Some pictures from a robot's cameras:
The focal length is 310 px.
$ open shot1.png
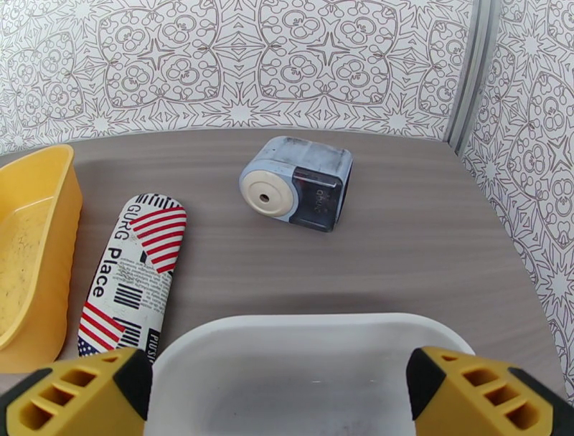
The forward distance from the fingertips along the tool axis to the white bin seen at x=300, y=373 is 46 mm.
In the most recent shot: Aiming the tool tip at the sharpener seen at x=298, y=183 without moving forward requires 8 mm to the right and 2 mm up.
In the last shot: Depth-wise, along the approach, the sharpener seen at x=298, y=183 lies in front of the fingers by 167 mm.
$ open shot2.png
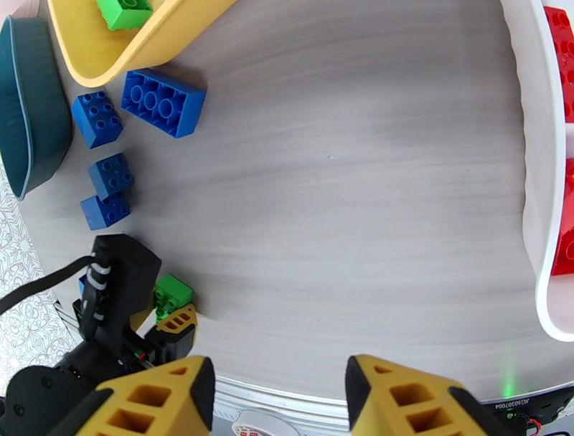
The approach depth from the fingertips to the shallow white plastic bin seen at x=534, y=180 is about 61 mm.
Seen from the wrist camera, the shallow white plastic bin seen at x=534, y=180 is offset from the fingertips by 139 mm to the right.
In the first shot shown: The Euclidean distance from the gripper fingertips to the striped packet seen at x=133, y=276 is 142 mm.
